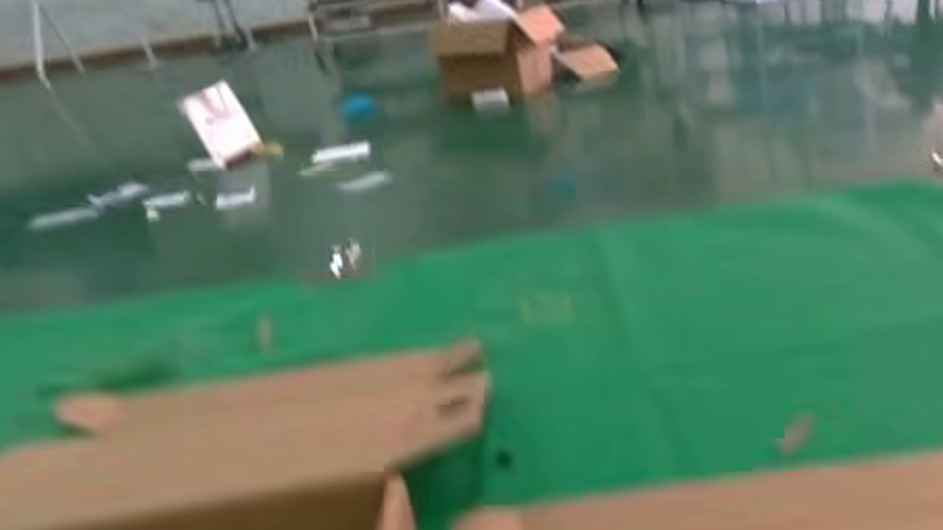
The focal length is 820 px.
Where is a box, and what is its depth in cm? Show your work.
Position in the image: (485, 55)
Opposite edges: (439, 65), (552, 49)
Size in the image = sqrt((552 - 439)^2 + (65 - 49)^2) = 114 px
Actual size ≈ 59.8 cm
Depth = focal length * actual size / size in the image = 820 * 59.8 / 114 = 430.1 cm
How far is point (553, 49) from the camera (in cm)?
449.5
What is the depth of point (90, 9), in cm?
622.6
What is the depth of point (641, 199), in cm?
300.6
